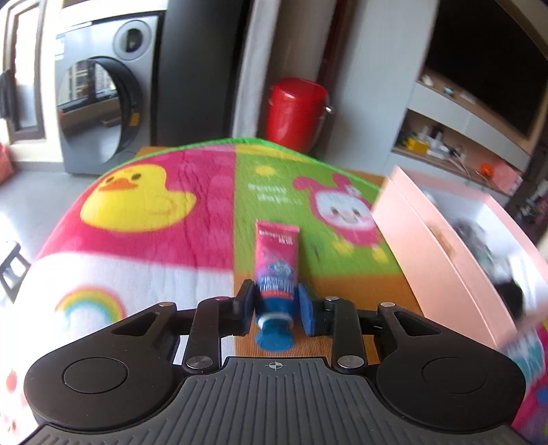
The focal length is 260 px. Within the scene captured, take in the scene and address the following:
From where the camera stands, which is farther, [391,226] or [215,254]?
[391,226]

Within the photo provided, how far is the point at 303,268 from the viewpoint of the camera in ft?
0.65

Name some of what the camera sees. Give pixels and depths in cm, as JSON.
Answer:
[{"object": "colourful mat", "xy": [154, 205], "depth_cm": 21.6}]

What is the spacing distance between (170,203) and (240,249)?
8.3 centimetres

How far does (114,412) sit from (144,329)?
3.9 cm

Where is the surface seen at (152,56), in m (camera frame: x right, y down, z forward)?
(-0.498, -0.689, 0.791)

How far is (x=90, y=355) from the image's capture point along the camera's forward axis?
53 mm

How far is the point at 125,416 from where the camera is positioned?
37mm

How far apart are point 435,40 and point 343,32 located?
0.64 meters

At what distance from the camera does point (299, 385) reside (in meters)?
0.05

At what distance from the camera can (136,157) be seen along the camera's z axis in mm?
297

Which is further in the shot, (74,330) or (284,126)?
(284,126)

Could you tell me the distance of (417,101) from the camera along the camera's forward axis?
1.36 metres

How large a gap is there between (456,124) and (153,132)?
6.476 ft

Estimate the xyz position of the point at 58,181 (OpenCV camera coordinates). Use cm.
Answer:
(-119.1, -24.1, 102.2)

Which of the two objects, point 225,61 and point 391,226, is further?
point 225,61

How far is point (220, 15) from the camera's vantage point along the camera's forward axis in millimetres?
729

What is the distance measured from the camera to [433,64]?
1237 millimetres
